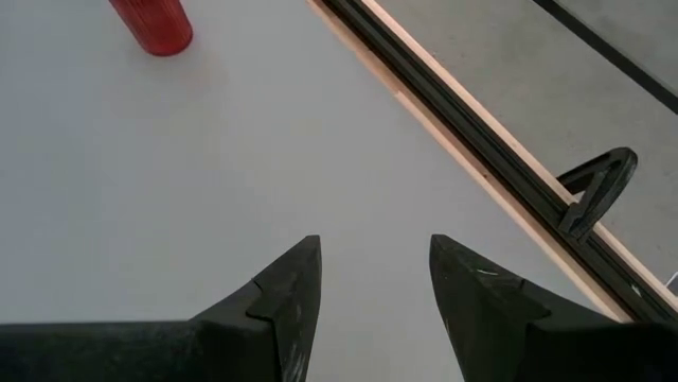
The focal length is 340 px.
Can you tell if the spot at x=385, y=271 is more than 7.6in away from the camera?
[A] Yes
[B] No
A
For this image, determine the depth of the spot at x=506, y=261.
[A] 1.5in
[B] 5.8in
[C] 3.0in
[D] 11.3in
D
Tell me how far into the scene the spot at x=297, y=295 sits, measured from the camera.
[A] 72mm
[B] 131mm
A
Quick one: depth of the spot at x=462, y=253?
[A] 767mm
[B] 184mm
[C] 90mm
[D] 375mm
C
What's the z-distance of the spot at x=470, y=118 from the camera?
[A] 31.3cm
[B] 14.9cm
A
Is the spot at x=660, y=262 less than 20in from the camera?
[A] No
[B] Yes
A
